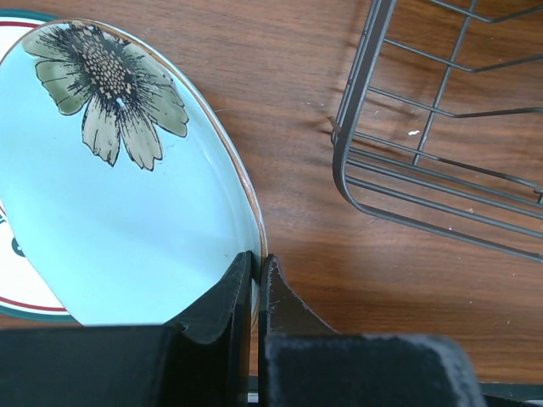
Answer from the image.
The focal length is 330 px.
Need depth of the surface at (453, 160) from the camera. Answer in mm. Answer: 252 mm
When you look at this picture and think about how far things are from the camera, which would you say is nearer, the pale green flower-marked plate at (110, 203) or the surface at (411, 96)? Answer: the pale green flower-marked plate at (110, 203)
Please tell me the depth of the surface at (111, 167) as seen from the camera. Answer in mm. Answer: 161 mm
Which of the surface at (228, 247) and the surface at (33, 309) is the camera farther from? Answer: the surface at (33, 309)
From where this photo was taken, how far away is the surface at (163, 64)? Answer in mm. Answer: 135 mm
